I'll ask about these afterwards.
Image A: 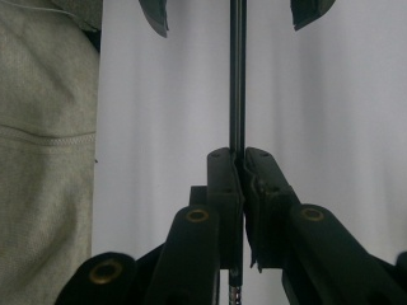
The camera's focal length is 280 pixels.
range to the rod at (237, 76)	9.4 cm
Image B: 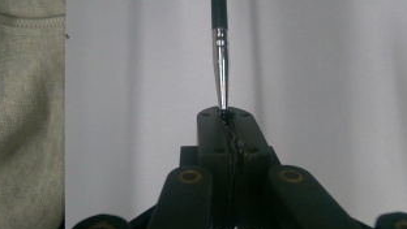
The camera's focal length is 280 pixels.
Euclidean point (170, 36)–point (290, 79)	9.7 cm
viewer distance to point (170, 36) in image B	21.6 cm
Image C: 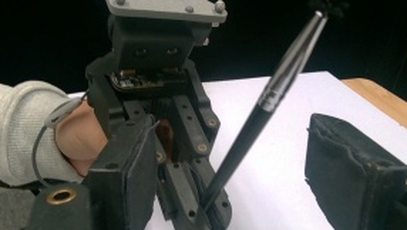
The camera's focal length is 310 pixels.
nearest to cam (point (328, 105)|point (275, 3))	point (328, 105)
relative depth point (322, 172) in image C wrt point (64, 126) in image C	-14.3 cm
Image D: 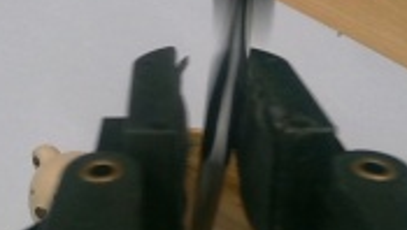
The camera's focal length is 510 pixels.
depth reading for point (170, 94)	8.8 cm
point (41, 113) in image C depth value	26.0 cm
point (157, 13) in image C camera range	16.3 cm
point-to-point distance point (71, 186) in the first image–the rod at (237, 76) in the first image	22.9 cm
